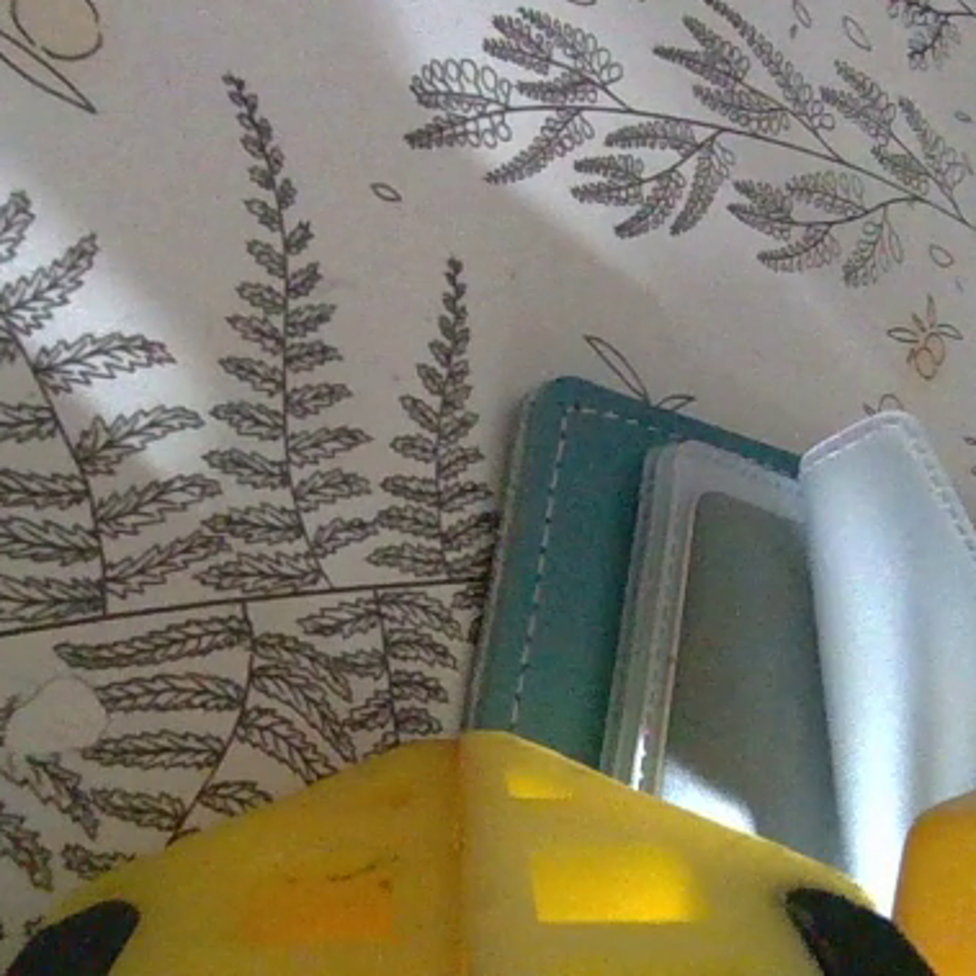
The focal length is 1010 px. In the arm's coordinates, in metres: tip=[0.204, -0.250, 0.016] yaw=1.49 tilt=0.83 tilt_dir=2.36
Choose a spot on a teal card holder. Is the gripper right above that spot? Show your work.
Teal card holder: pixel (567, 575)
Where the gripper would land: (434, 780)
Gap right in the image ≈ 0.013 m
Gap up in the image ≈ 0.019 m
Image right, in the arm's axes = (cos(yaw), sin(yaw)) = (cos(1.49), sin(1.49)) = (0.081, 0.997)
Image up, in the arm's axes = (-sin(yaw), cos(yaw)) = (-0.997, 0.081)
Move = gap right × image right + gap up × image up = 0.013 × (0.081, 0.997) + 0.019 × (-0.997, 0.081) = (-0.018, 0.014) m
Target = tip + move = (0.204, -0.250) + (-0.018, 0.014) = (0.186, -0.236) m
Length of the move = √((-0.018)² + 0.014²) = 0.023 m
Lined up (within 0.02 m)? 0.023 ≥ 0.02, so no
